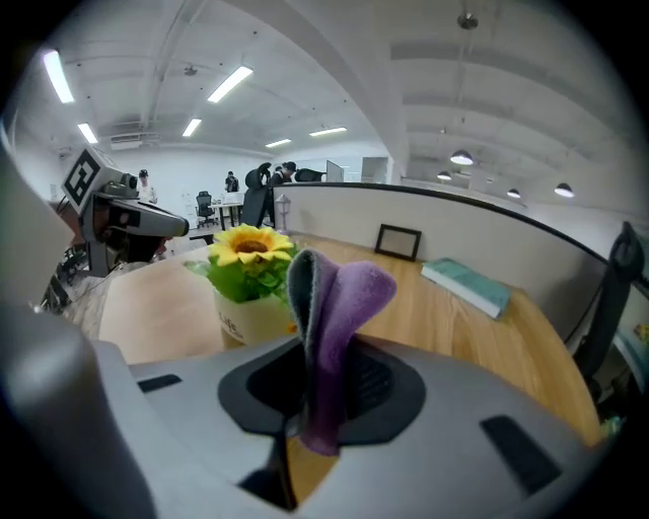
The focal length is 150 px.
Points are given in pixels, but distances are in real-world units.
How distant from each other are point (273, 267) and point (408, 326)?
0.24 meters

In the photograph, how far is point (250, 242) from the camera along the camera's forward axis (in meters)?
0.16

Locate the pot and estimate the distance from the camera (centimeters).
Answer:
[247,316], 16.3 centimeters

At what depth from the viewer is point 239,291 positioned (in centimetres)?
15.2

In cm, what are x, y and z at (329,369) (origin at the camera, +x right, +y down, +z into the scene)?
(0.3, 6.5, 7.6)

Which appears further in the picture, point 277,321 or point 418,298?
point 418,298

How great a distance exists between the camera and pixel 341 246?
0.60 metres

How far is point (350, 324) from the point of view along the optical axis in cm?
8.0

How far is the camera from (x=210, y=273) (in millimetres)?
132

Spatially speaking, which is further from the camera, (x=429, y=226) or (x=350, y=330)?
(x=429, y=226)

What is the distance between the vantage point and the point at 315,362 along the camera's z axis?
7.7cm

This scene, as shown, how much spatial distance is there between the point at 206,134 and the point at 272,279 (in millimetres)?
5804

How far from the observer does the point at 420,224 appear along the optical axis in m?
0.48

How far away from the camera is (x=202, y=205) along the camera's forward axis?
12.214ft

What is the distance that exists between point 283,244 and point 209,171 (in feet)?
19.40

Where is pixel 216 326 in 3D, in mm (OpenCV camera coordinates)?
(-178, 116, 209)

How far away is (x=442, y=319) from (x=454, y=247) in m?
0.33

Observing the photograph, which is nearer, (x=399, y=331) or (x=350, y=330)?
(x=350, y=330)
